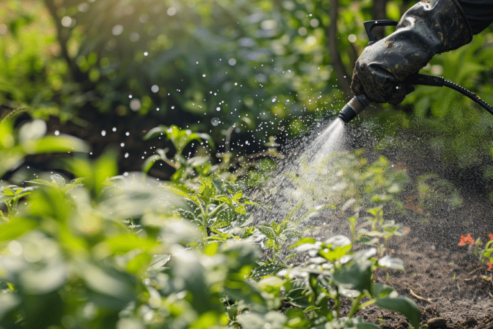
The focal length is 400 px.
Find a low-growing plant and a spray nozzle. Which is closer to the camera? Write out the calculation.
Low-growing plant: at (216, 207), depth ≈ 54.3 cm
Spray nozzle: at (354, 108), depth ≈ 70.1 cm
Comparison: 54.3 < 70.1
Answer: low-growing plant
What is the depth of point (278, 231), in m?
0.53
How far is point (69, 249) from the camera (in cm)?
26.1
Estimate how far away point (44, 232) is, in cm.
27.1
